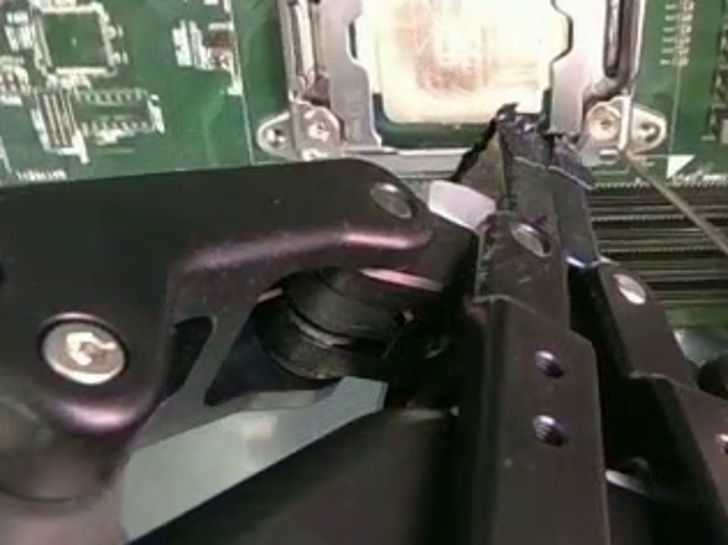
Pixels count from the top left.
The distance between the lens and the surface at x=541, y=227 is 126mm.
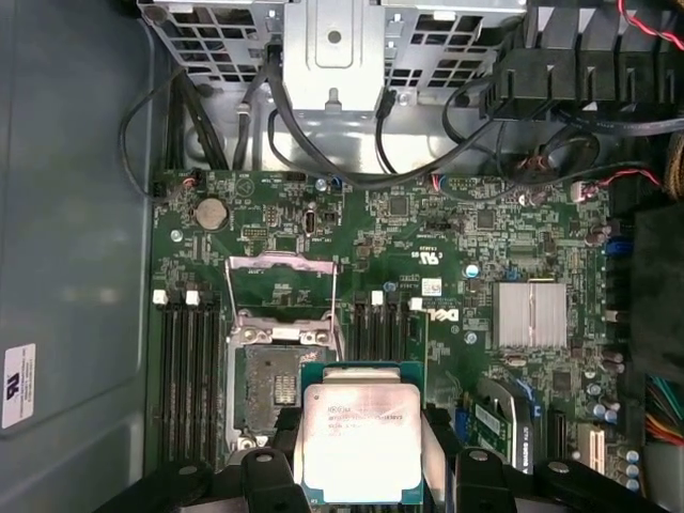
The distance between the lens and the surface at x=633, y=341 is 253mm.
